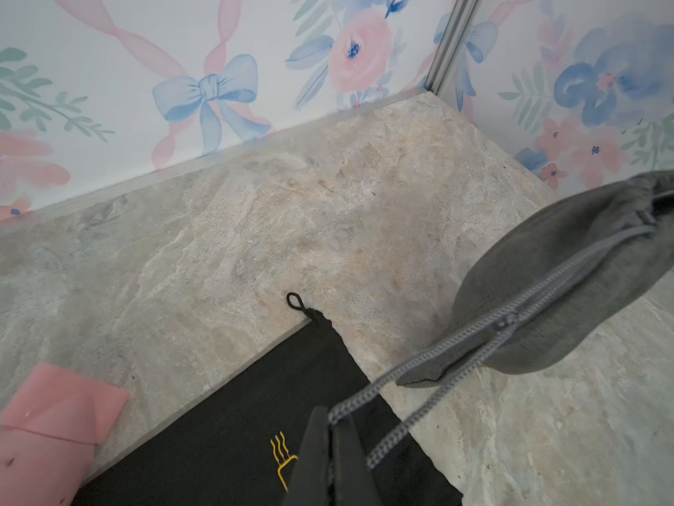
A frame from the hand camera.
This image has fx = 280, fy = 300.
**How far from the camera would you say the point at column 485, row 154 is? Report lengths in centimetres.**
54.1 cm or so.

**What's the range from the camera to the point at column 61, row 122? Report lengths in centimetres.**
30.6 cm from the camera.

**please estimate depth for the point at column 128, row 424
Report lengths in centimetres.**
Looks like 24.0 cm.

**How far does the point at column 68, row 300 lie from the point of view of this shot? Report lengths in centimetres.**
Maybe 28.3 cm.

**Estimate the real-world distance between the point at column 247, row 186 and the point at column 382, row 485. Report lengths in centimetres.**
About 36.1 cm, straight-line.

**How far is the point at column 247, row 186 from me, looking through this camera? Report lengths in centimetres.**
About 40.2 cm.

